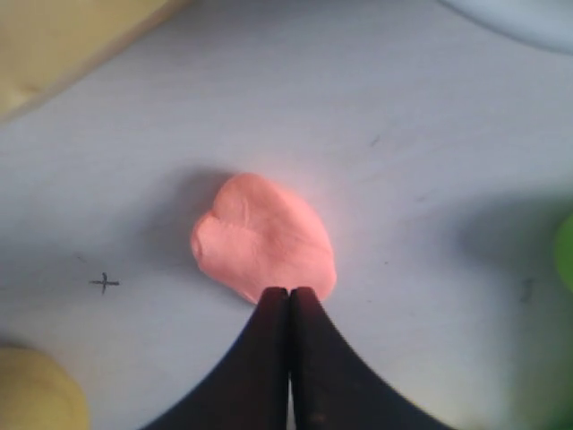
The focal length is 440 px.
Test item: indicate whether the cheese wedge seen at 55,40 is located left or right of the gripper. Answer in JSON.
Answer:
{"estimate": "left"}
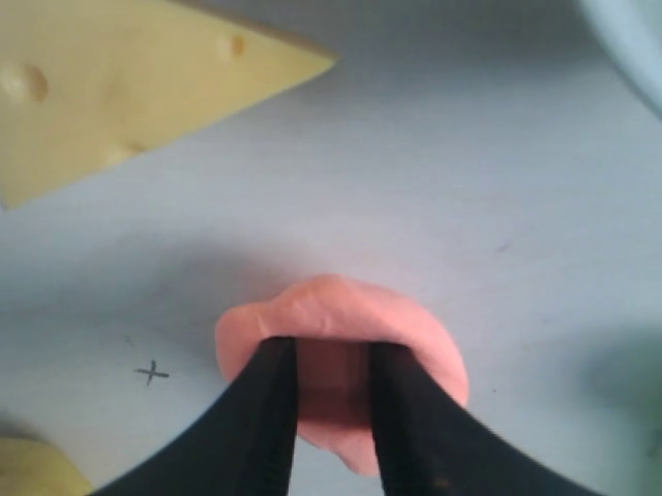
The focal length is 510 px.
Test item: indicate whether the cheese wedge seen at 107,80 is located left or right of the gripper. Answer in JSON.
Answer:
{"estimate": "left"}
